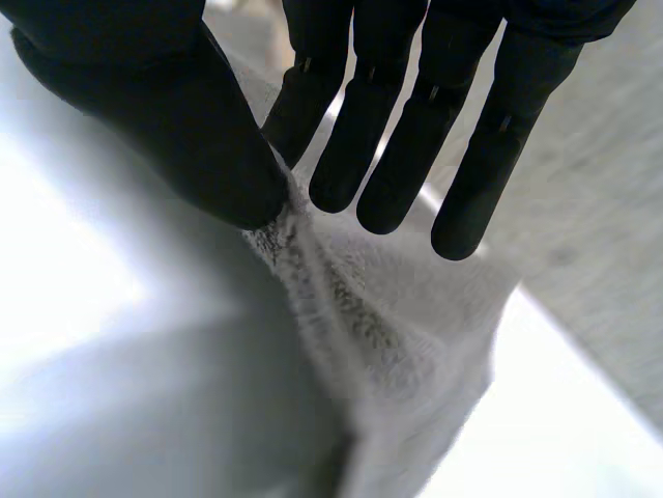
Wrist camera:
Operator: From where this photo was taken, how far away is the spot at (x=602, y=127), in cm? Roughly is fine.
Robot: 51cm.
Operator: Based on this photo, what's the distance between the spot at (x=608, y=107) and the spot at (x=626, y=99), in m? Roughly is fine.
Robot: 0.02m.
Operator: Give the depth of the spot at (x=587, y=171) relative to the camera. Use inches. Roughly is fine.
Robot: 20in.
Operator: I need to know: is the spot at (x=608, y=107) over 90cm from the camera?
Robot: No.
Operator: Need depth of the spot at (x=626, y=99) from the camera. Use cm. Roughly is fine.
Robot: 50cm.
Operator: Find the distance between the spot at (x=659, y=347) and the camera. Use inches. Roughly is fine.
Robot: 19in.
